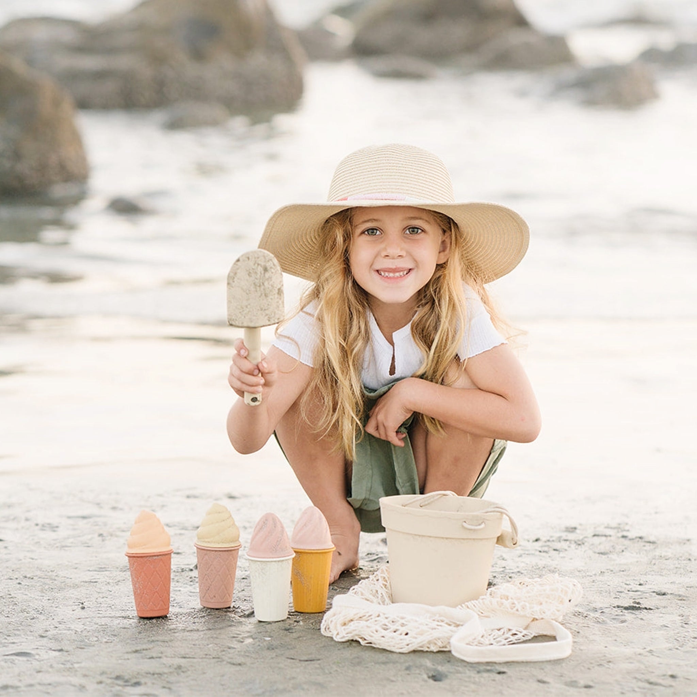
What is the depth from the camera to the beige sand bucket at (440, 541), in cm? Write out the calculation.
Edges: (387, 541), (517, 541)
Actual size parallel to the image plane ~ 27.7 cm
Size in the image = 517 - 387 = 130 px
Focal length ~ 1110 px
Distance from the camera = focal length * actual size / size in the image = 1110 * 27.7 / 130 = 236.5 cm
